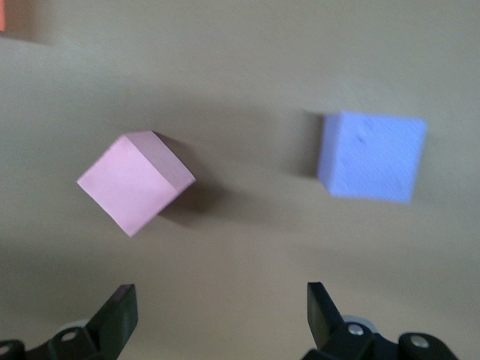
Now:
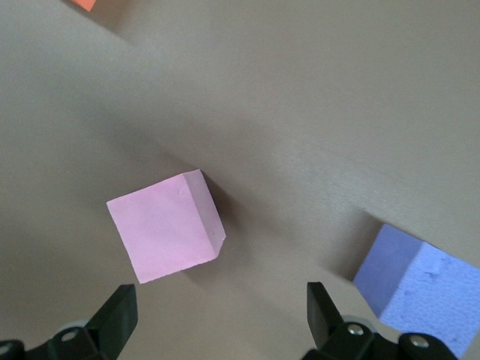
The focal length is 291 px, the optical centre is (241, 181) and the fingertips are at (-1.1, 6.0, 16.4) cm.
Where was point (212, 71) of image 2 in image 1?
[127, 41]
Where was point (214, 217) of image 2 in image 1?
[175, 165]
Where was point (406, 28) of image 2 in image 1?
out of view
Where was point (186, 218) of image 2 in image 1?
[142, 169]
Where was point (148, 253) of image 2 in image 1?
[125, 209]
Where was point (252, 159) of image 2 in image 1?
[190, 104]
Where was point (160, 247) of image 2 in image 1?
[132, 201]
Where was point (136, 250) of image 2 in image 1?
[115, 210]
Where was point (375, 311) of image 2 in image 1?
[327, 189]
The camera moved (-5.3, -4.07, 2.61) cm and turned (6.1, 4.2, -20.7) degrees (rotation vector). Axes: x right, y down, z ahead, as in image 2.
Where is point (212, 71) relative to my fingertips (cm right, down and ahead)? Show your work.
Match in image 1: (127, 41)
Lens distortion: small
Without the rotation = (127, 41) rotated by (-6.1, -4.2, 20.7) degrees = (159, 40)
Shift in x = 159 - 212 = -53 px
Pixels from centre = 159 - 241 = -82 px
Depth = (focal length × move right - pixels from centre × move ahead) / shift = (291 × (-5.3) - (-82) × 2.61) / (-53) = (-1542.3 - (-214.02)) / (-53) = -1328.28 / (-53) = 25.1 cm
Right of the camera = (x - centre x) × depth / focal length = (212 - 241) × 25.1 / 291 = -2.5 cm
Down from the camera = (y - centre y) × depth / focal length = (71 - 181) × 25.1 / 291 = -9.5 cm
Offset = (right, down, depth) - fingertips = (-2.5, -9.5, 25.1) - (-1.1, 6.0, 16.4) = (-1.4, -15.5, 8.7) cm
If I closed now, would that point be between the fingertips? no
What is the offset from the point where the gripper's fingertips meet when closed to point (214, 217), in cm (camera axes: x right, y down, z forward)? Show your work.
Match in image 1: (175, 165)
Lens distortion: small
Without the rotation = (175, 165) rotated by (-6.1, -4.2, 20.7) degrees = (158, 169)
Shift in x = 158 - 214 = -56 px
Pixels from centre = 158 - 241 = -83 px
Depth = (focal length × move right - pixels from centre × move ahead) / shift = (291 × (-5.3) - (-83) × 2.61) / (-56) = (-1542.3 - (-216.63)) / (-56) = -1325.67 / (-56) = 23.7 cm
Right of the camera = (x - centre x) × depth / focal length = (214 - 241) × 23.7 / 291 = -2.2 cm
Down from the camera = (y - centre y) × depth / focal length = (217 - 181) × 23.7 / 291 = 2.9 cm
Offset = (right, down, depth) - fingertips = (-2.2, 2.9, 23.7) - (-1.1, 6.0, 16.4) = (-1.1, -3.1, 7.3) cm
If I closed now, would that point be between the fingertips? no
